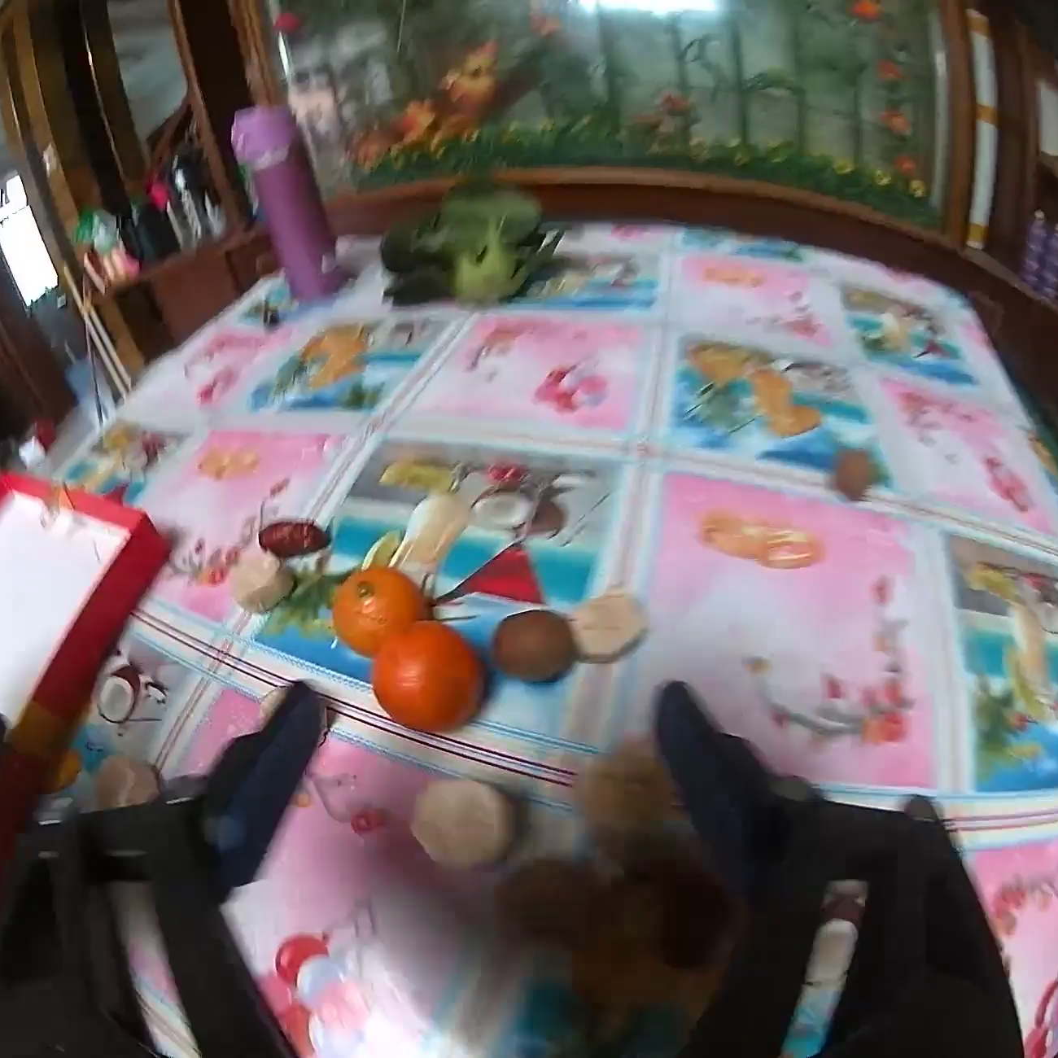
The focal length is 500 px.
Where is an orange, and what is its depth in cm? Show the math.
Pixel: (428, 677)
Endpoints: (388, 638), (469, 719)
Size in the image = √((469 − 388)² + (719 − 638)²) = 115 px
True size ≈ 3.5 cm
Depth = focal length × true size ÷ size in the image = 500 × 3.5 ÷ 115 = 15.2 cm
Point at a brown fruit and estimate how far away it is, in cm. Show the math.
Pixel: (532, 644)
Endpoints: (491, 651), (575, 641)
Size in the image = √((575 − 491)² + (651 − 641)²) = 85 px
True size ≈ 2.5 cm
Depth = focal length × true size ÷ size in the image = 500 × 2.5 ÷ 85 = 14.7 cm
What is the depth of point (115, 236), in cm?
111.7
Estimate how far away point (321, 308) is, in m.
0.41
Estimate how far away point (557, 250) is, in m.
0.41
